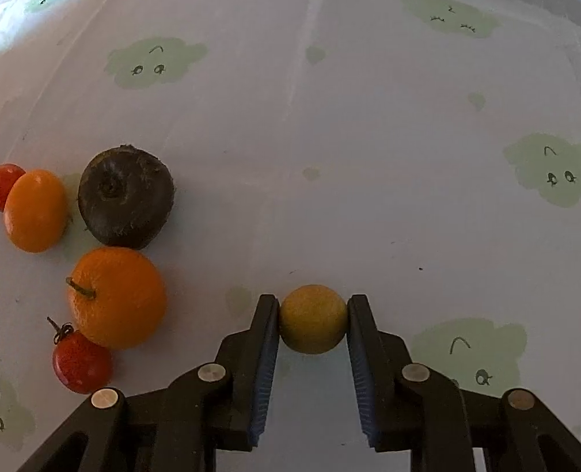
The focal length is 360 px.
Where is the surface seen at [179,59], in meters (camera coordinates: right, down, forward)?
(-0.065, -0.100, 0.179)

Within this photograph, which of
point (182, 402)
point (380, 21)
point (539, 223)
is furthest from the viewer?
point (380, 21)

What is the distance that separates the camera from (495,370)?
0.12 meters

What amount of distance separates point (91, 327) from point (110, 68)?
0.16m

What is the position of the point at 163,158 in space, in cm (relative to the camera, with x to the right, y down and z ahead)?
(-6.1, -3.7, 16.0)

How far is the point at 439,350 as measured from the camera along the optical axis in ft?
0.42

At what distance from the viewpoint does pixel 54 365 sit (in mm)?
115

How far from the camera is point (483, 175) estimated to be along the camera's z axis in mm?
151

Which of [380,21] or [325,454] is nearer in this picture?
[325,454]

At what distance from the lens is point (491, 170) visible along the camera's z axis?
151 millimetres

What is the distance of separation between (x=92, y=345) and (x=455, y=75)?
0.22 metres

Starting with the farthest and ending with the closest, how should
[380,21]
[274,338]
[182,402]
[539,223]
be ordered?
[380,21] → [539,223] → [274,338] → [182,402]

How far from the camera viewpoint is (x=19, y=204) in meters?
0.13

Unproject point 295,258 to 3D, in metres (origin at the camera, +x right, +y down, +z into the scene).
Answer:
(0.002, 0.009, 0.144)

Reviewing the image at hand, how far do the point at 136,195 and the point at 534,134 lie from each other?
0.664 ft

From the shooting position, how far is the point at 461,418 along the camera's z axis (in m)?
0.06

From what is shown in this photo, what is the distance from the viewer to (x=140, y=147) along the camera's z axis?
162mm

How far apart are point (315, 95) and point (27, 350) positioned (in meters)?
0.20

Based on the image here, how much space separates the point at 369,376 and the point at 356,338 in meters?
0.02

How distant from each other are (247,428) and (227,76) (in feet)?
0.54

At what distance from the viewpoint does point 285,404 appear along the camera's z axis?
12.6 centimetres

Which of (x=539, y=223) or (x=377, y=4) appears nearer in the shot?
(x=539, y=223)

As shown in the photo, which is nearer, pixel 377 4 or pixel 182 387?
pixel 182 387
